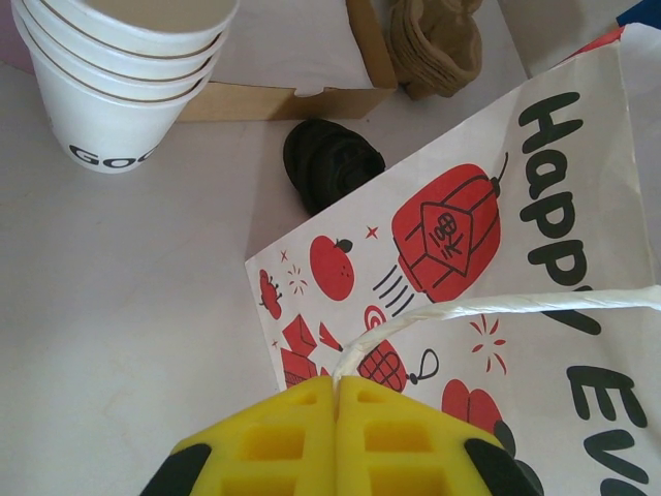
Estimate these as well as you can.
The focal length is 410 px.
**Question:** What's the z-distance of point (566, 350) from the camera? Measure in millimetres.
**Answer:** 126 millimetres

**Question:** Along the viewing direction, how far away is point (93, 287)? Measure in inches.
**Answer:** 10.1 inches

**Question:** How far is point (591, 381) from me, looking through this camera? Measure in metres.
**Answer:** 0.121 metres

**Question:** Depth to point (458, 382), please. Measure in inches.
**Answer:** 6.2 inches

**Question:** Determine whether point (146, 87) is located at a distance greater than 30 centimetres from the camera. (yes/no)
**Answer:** No

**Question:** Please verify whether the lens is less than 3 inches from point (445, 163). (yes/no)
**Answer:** No

